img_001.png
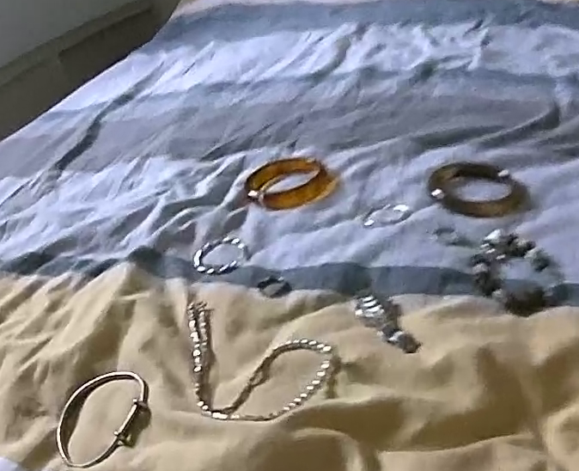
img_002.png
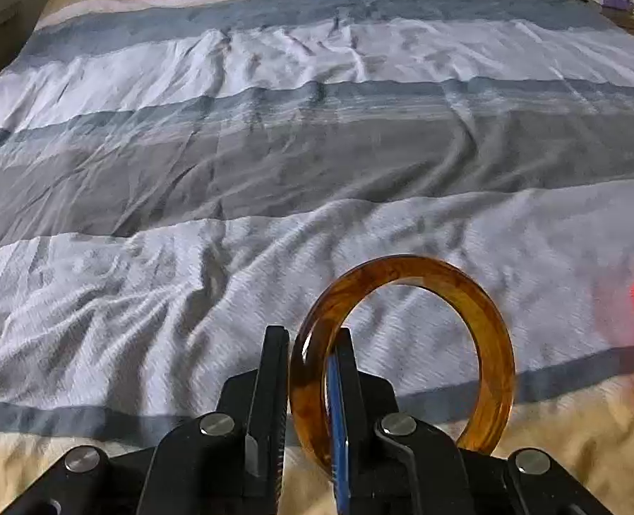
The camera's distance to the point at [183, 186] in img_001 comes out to 20 in.
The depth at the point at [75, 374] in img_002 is 10 in.
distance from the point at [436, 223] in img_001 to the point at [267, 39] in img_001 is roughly 31 in
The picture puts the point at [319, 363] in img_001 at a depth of 11 in.
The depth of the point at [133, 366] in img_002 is 11 in.
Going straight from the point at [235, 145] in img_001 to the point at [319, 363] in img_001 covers 14 in.
